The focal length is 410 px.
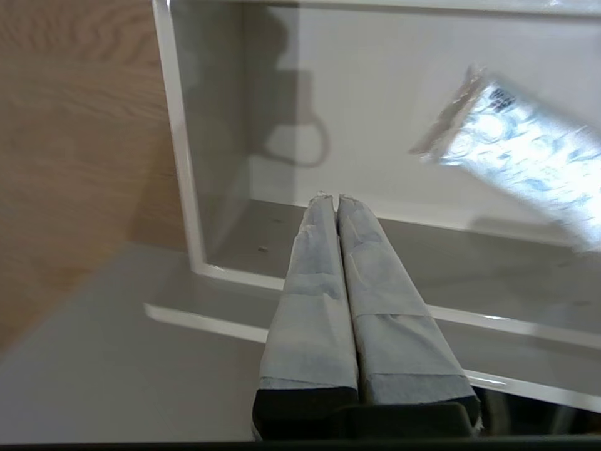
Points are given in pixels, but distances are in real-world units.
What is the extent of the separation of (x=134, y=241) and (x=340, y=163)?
2.940 feet

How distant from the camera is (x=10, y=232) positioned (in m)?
1.316

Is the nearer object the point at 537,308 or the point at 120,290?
the point at 537,308

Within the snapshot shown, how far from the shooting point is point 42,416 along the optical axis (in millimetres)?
745

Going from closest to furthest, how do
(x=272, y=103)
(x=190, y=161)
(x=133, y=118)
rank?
1. (x=190, y=161)
2. (x=272, y=103)
3. (x=133, y=118)

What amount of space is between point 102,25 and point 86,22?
0.044m

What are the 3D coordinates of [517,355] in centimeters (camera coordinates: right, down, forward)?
(19.5, 11.7, 36.1)

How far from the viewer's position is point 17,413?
74.3cm

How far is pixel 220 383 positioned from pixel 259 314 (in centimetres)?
50.6

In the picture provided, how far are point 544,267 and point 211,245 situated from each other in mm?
377

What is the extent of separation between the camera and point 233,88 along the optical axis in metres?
0.463

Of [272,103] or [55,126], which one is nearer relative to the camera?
[272,103]

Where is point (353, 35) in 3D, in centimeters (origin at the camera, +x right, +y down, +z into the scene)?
(5.7, -20.5, 43.8)

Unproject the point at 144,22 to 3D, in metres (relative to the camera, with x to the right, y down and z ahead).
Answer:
(-0.330, -0.431, 0.858)

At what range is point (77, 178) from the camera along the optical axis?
1149mm

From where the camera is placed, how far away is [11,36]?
98.4cm

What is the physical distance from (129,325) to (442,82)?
84.2cm

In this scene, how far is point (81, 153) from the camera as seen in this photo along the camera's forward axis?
3.628ft

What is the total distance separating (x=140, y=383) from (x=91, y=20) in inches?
31.82

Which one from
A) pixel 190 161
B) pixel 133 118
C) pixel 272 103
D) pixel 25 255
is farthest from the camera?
pixel 25 255

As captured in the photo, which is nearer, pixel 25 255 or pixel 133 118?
pixel 133 118

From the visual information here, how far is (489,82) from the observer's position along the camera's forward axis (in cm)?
41.1

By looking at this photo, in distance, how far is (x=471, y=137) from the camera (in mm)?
412
